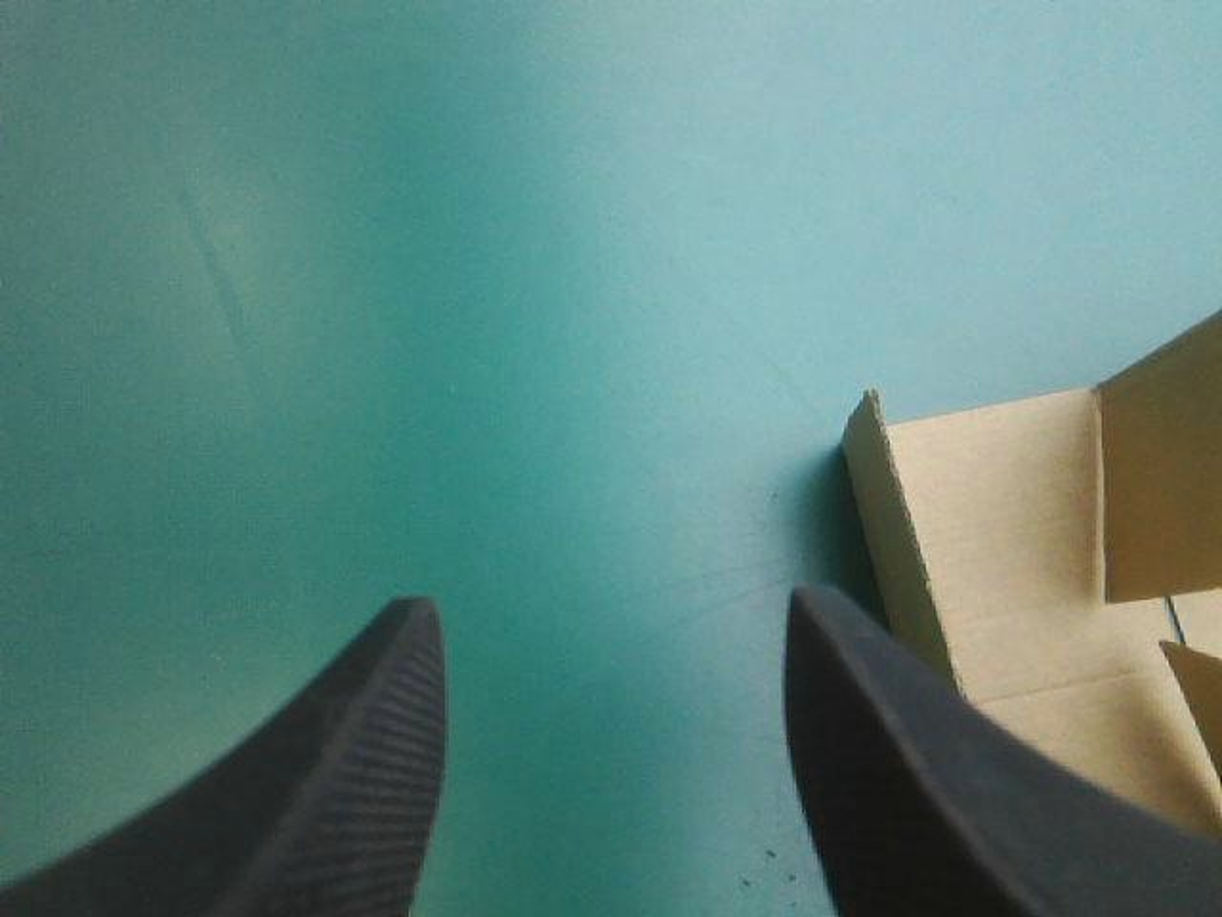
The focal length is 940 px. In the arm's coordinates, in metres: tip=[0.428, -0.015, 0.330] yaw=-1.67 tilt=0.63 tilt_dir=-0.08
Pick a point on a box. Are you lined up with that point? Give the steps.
Box: at (1045, 530)
Where the gripper would land, going straight down: (622, 665)
Offset right in the picture ≈ 0.168 m
Offset up in the picture ≈ 0.049 m
Picture right, in the arm's axes = (cos(yaw), sin(yaw)) = (cos(-1.67), sin(-1.67)) = (-0.099, -0.995)
Picture up, in the arm's axes = (-sin(yaw), cos(yaw)) = (0.995, -0.099)
Move = offset right × picture right + offset up × picture up = 0.168 × (-0.099, -0.995) + 0.049 × (0.995, -0.099) = (0.032, -0.172) m
New position = tip + move = (0.428, -0.015) + (0.032, -0.172) = (0.460, -0.187) m
Length of the move = √(0.032² + (-0.172)²) = 0.175 m
Lined up (within 0.02 m)? 0.175 ≥ 0.02, so no
